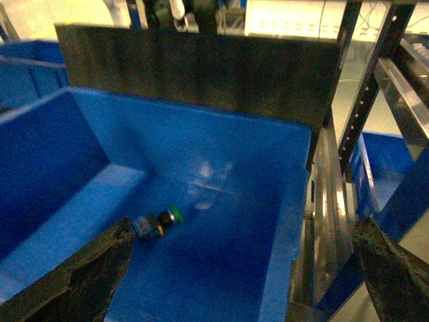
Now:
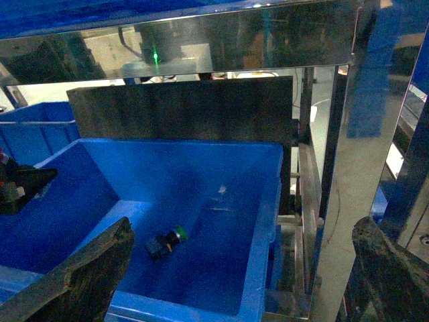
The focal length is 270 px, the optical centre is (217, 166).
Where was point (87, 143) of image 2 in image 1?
[76, 93]
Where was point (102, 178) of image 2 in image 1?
[92, 137]
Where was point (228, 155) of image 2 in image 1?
[242, 131]
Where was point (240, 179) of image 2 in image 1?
[252, 161]
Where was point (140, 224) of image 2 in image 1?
[130, 197]
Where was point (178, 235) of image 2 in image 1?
[172, 217]
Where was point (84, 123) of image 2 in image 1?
[75, 68]
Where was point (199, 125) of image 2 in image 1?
[212, 90]
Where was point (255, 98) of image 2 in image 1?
[287, 66]
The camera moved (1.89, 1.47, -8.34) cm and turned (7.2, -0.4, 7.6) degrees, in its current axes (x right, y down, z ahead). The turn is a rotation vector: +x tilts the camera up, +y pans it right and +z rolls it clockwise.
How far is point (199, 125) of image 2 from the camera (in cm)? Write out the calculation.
Same point in image 1: (212, 90)
Lens distortion: small
Corrected for the turn = (212, 90) rotated by (-7.2, 0.4, -7.6) degrees = (206, 127)
Parallax in x = 206 - 199 = 7 px, too small to triangulate
Estimated depth: about 52.7 cm
